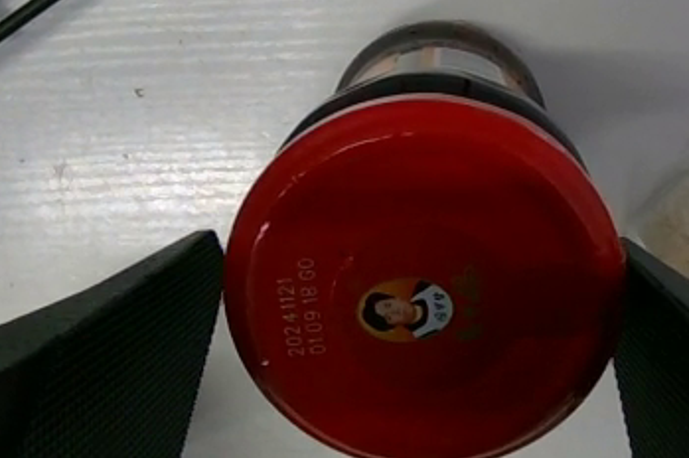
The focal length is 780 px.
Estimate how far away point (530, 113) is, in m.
0.131
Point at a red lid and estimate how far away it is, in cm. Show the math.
Position in the image: (425, 259)
Edges: (227, 254), (618, 306)
Span in the image = √((618 − 227)² + (306 − 254)²) = 394 px
Actual span ≈ 6.2 cm
Distance = focal length × actual span ÷ span in the image = 780 × 6.2 ÷ 394 = 12.3 cm
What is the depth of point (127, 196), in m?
0.260
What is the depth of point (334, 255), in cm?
11.9
